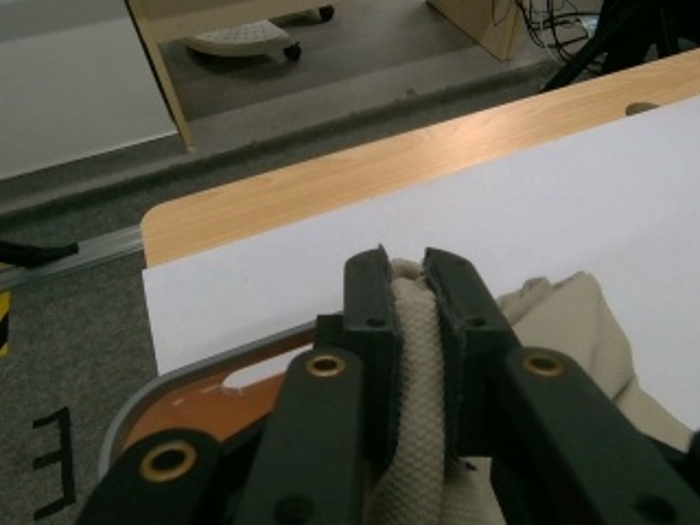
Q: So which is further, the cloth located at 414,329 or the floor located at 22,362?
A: the floor
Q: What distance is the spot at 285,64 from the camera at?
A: 68 inches
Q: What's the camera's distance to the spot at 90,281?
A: 45 inches
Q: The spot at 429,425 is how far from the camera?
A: 3 inches
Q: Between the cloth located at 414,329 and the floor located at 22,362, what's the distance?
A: 47 inches
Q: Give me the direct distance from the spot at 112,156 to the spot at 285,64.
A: 28 inches
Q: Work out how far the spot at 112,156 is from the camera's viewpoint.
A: 53 inches
